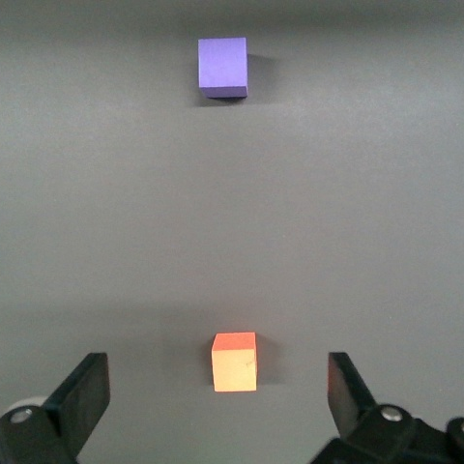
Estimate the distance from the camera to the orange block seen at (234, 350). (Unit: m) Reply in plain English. Around 0.534 meters.
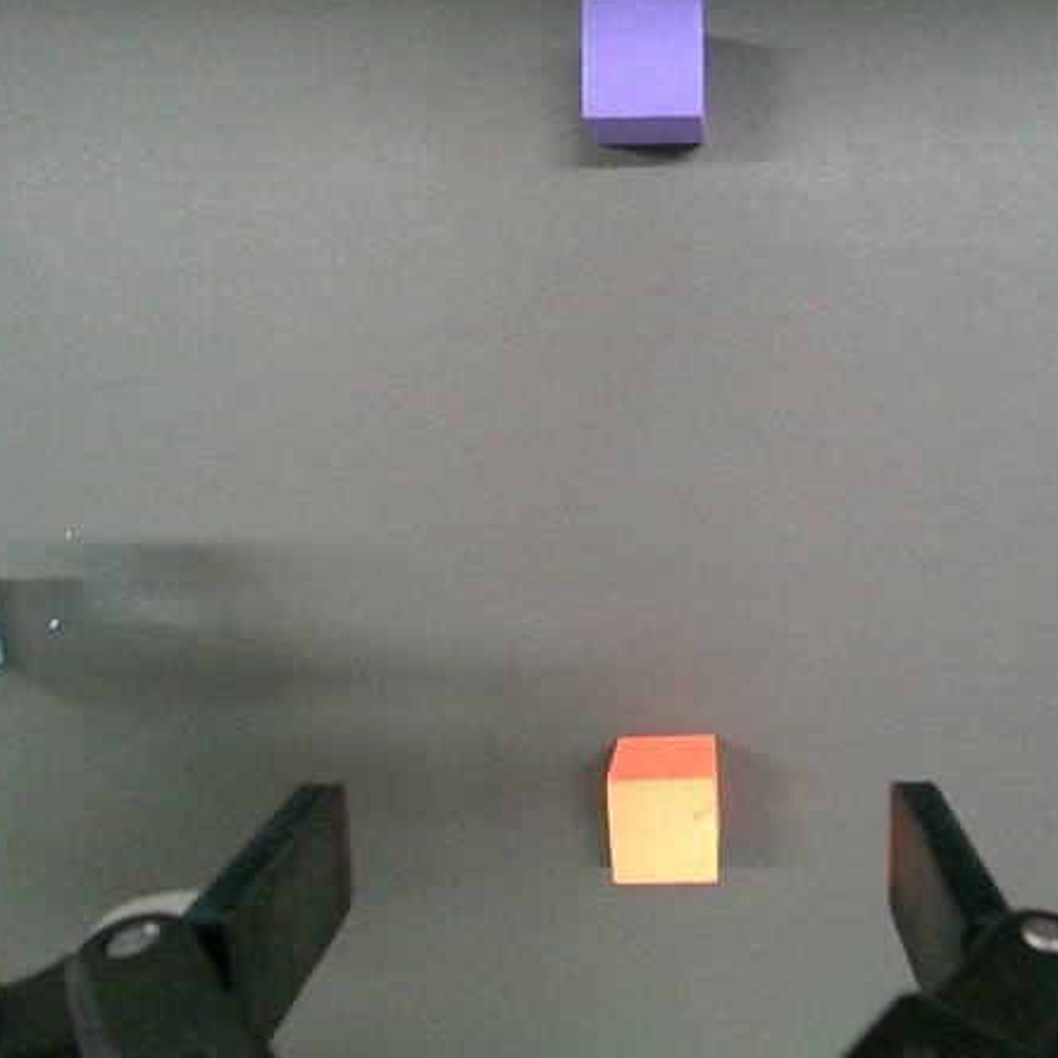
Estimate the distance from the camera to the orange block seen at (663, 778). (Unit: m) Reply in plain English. Around 0.526 meters.
